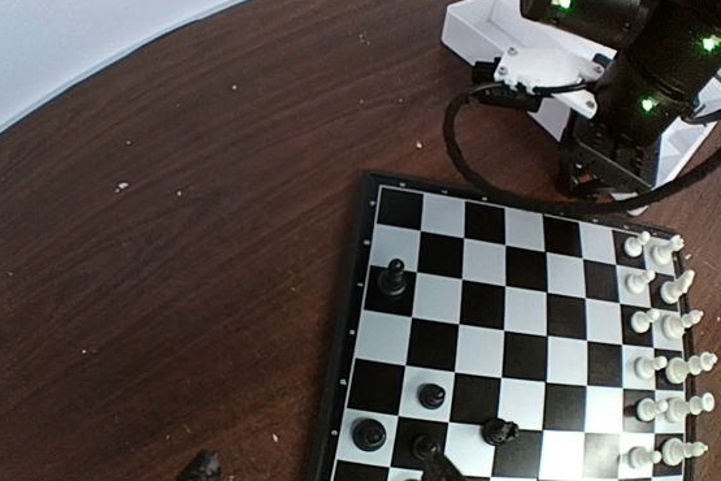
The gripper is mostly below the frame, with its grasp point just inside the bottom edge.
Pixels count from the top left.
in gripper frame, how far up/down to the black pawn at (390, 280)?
4.2 centimetres down

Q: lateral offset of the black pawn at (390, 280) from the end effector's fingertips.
4.3 centimetres right

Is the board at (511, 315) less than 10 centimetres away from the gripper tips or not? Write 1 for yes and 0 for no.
0

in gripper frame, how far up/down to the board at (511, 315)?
6.6 centimetres down

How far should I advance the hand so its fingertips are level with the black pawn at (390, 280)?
17.3 centimetres

